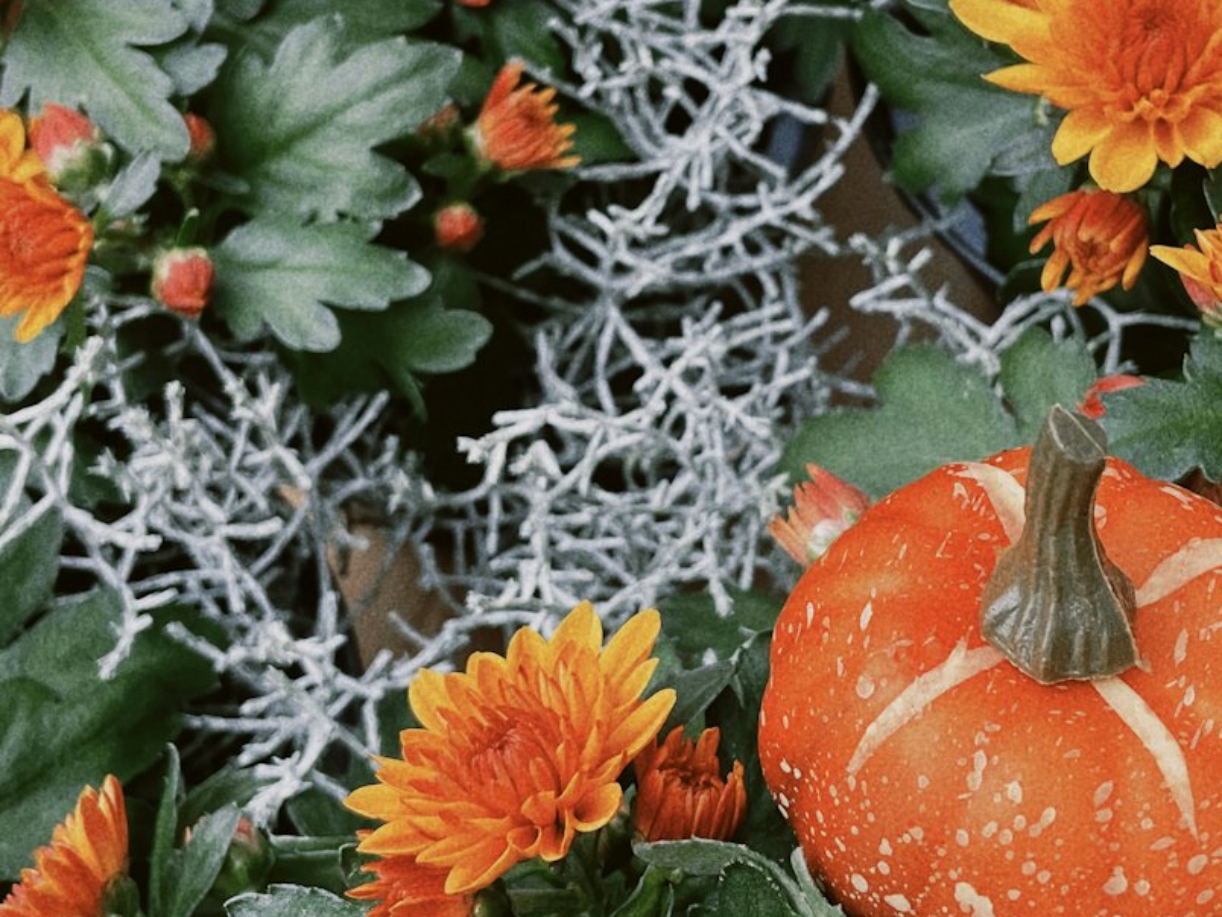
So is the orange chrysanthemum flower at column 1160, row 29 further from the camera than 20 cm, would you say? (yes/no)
yes
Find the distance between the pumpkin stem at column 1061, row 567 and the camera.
28.9 cm
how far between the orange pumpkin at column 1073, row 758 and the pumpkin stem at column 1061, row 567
2.3 cm
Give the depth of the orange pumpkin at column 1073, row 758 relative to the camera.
29.3 cm
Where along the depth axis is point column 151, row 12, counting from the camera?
40.4 cm
